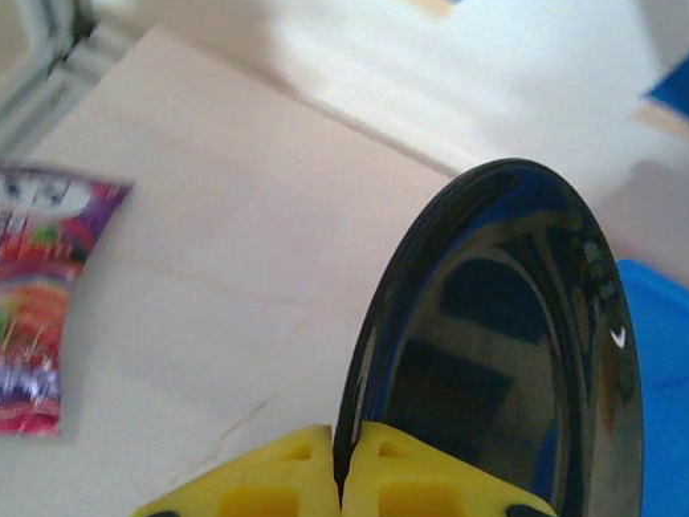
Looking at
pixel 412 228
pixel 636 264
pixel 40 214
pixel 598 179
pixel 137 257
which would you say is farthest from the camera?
pixel 598 179

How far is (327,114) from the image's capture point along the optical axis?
407mm

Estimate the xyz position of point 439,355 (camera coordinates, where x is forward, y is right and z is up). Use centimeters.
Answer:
(13.5, 2.4, -2.5)

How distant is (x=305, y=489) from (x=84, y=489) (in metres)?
0.238

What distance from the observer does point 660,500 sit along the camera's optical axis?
0.335m

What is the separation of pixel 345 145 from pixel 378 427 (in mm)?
329

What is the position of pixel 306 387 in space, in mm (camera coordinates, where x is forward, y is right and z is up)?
(308, -22, -76)

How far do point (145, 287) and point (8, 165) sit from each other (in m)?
0.108

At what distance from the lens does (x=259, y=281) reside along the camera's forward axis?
1.080 feet

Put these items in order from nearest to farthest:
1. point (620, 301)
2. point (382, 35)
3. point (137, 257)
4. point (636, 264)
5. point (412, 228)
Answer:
1. point (412, 228)
2. point (620, 301)
3. point (636, 264)
4. point (137, 257)
5. point (382, 35)

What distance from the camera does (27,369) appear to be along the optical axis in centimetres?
23.7

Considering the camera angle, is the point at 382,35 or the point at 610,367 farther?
the point at 382,35

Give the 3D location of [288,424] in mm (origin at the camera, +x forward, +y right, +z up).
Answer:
(296, -32, -95)

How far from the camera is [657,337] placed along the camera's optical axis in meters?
0.318

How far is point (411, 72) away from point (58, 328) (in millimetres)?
268

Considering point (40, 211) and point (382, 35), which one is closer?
point (40, 211)

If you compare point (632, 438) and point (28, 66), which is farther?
point (28, 66)

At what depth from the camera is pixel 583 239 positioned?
15.8 cm

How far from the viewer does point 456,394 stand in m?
0.140

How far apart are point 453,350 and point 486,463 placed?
0.036 m

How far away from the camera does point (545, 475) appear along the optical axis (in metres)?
0.161

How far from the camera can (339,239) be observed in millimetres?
359

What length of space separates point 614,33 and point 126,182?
12.00 inches
